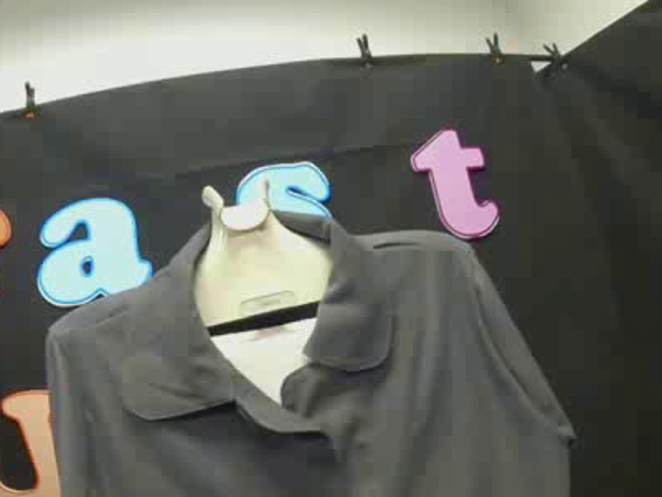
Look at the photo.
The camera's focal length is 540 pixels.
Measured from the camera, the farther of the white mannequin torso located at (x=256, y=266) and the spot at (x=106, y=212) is the spot at (x=106, y=212).
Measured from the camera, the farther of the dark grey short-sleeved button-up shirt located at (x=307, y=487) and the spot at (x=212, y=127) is the spot at (x=212, y=127).
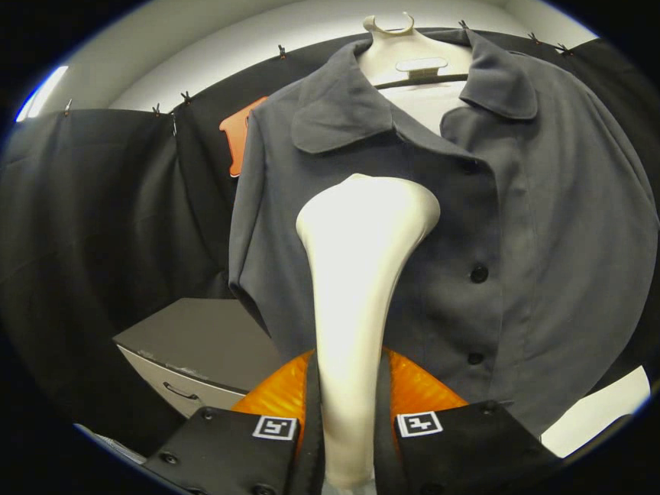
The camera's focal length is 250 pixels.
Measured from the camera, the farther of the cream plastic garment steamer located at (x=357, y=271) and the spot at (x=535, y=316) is the spot at (x=535, y=316).
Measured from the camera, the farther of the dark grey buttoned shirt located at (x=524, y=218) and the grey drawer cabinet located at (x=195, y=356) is the grey drawer cabinet.
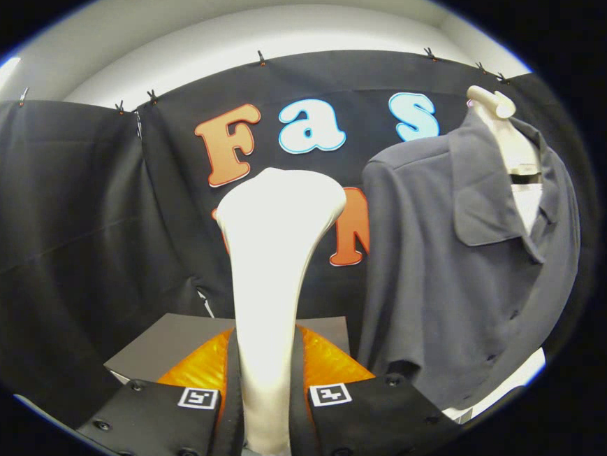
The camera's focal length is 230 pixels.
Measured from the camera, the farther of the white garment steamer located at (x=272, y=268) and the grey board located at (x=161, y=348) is the grey board.
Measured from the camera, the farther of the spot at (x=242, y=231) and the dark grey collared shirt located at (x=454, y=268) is the dark grey collared shirt located at (x=454, y=268).
